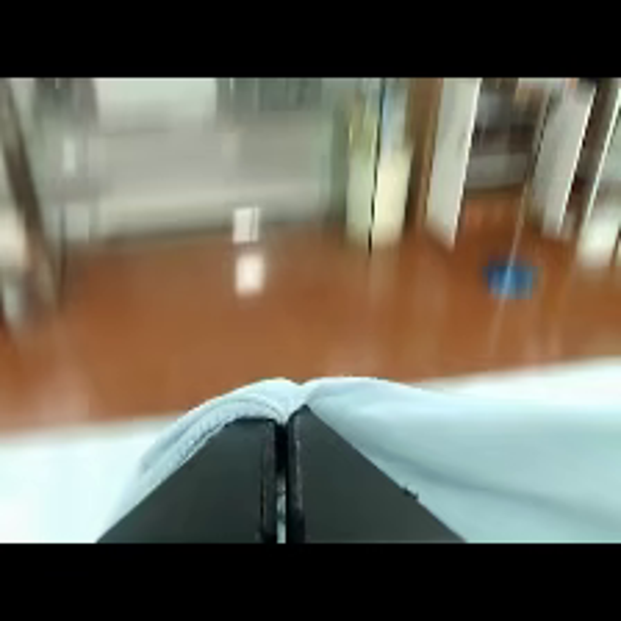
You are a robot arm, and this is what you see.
the spot at <101, 522> depth (cm):
84.4
the spot at <45, 475> depth (cm):
92.1
the spot at <73, 486> depth (cm):
90.2
